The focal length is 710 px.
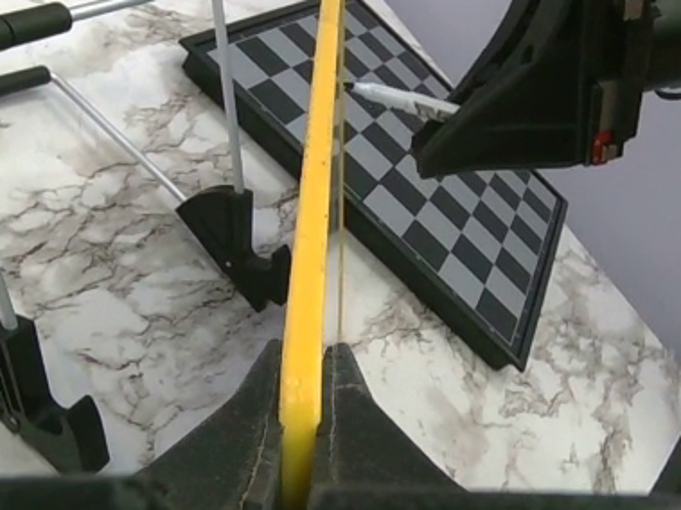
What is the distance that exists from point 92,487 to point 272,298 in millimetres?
341

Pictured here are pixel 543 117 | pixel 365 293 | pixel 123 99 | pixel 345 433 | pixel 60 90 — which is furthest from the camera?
pixel 365 293

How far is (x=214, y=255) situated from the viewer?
1.218ft

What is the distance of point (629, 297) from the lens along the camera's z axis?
0.777 metres

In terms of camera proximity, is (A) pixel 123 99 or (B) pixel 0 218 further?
(A) pixel 123 99

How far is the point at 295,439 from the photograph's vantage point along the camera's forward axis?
95 mm

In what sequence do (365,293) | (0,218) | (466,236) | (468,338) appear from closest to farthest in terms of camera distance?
(0,218), (365,293), (468,338), (466,236)

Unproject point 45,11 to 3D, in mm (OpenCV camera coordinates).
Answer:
(-96, -80, 231)

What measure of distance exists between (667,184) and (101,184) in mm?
597

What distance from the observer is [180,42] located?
1.513 ft

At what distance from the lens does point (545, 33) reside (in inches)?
12.08

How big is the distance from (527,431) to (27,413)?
0.330 metres

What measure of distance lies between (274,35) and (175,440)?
0.356 metres

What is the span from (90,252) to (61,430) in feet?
0.360

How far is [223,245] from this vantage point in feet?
1.194

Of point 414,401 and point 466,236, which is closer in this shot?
point 414,401

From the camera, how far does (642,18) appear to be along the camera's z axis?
285 mm

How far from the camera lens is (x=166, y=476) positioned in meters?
0.081

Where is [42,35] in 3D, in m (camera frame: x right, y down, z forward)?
(-0.098, -0.072, 0.231)

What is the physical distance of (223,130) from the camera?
468 millimetres

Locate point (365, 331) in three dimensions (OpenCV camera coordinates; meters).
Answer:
(0.015, 0.046, 0.427)

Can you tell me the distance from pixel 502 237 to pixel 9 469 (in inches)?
16.74

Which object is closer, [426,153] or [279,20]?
[426,153]
